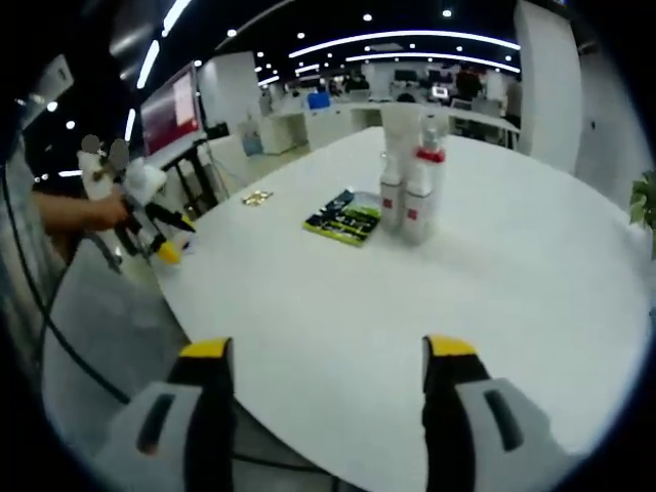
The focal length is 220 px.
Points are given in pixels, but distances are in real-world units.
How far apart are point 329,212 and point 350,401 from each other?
11.88 inches

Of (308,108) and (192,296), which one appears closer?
(192,296)

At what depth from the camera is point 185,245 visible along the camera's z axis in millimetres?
388

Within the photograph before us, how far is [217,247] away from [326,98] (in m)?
2.99

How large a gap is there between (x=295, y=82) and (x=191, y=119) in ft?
17.66

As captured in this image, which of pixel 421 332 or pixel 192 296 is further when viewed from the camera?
pixel 192 296

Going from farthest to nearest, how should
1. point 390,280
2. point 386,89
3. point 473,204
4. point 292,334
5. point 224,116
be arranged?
point 386,89 → point 224,116 → point 473,204 → point 390,280 → point 292,334

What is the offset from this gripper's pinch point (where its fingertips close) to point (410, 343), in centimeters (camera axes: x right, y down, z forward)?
(7.0, 4.3, 5.8)

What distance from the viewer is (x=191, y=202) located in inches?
56.50

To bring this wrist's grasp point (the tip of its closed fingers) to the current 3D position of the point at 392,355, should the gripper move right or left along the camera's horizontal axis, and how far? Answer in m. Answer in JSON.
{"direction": "right", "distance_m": 0.050}

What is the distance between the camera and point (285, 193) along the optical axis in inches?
19.24

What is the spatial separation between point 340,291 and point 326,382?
4.34 inches

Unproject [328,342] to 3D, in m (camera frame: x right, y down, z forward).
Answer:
(0.000, 0.100, 0.203)

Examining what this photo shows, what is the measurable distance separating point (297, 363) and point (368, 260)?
0.520 ft

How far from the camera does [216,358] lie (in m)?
0.08

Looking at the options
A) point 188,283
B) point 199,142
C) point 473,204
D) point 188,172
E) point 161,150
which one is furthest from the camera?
point 188,172

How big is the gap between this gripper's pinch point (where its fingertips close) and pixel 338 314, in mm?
103

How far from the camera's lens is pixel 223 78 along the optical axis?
9.291ft

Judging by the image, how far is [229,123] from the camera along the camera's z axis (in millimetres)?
3372

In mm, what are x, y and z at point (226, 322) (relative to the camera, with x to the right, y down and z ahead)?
(-128, 97, 235)

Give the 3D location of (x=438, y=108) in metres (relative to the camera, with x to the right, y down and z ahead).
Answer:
(1.316, -1.639, 1.948)

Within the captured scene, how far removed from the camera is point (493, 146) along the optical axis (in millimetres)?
683

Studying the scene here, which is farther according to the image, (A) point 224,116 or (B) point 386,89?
(B) point 386,89

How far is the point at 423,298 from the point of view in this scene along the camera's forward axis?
0.22 m

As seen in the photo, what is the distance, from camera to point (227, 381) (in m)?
0.07

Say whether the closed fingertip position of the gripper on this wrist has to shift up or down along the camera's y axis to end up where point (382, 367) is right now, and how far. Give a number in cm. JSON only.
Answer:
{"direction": "down", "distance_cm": 6.0}

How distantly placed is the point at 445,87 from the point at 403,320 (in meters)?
4.82
